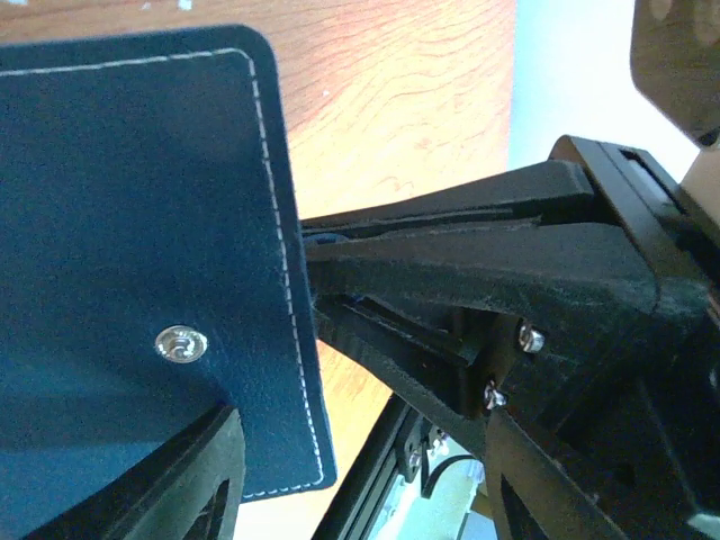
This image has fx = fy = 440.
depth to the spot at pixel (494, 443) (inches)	3.3
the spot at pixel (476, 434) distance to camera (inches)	4.2
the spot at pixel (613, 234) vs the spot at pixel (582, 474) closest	spot at pixel (582, 474)
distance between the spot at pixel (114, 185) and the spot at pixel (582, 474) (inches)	3.3
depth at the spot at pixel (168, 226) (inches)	3.0
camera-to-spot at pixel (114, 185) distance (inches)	2.8
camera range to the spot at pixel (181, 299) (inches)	3.2
